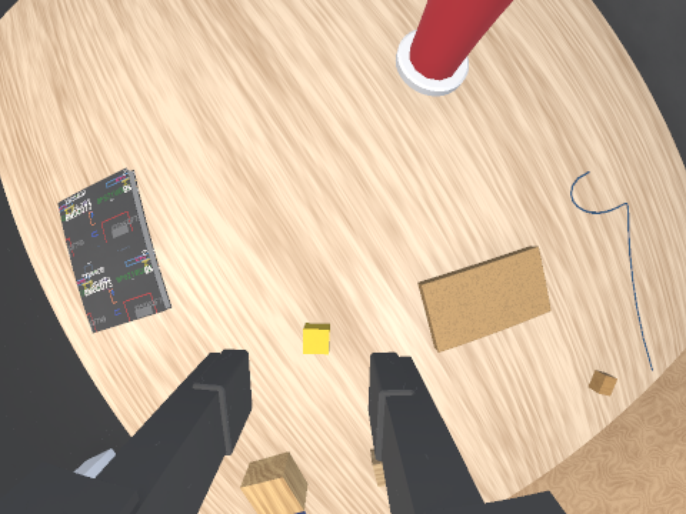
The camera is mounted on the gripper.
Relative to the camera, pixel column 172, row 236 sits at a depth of 427 millimetres.
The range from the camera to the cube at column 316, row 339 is 407 millimetres.
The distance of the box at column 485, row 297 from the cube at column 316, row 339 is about 199 millimetres.
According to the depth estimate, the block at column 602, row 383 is 418 millimetres from the camera.
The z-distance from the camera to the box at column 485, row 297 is 411 millimetres.
